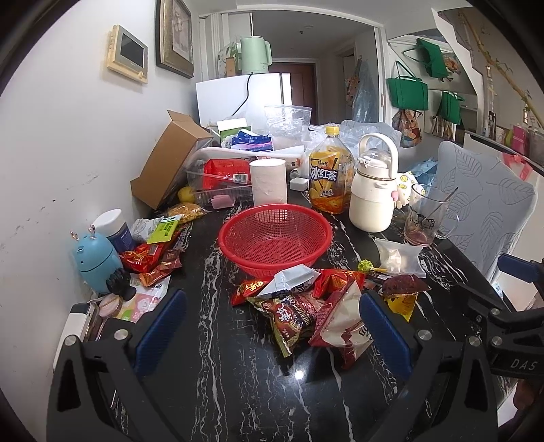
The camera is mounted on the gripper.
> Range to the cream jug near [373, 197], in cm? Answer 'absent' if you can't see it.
34.7 cm
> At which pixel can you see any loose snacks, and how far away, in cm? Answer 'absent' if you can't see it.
[299, 306], 21.0 cm
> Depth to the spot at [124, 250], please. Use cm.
34.2 cm
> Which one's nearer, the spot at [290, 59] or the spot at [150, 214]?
the spot at [150, 214]
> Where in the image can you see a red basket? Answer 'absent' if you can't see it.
[275, 238]
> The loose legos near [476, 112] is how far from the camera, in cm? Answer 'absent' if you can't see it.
absent
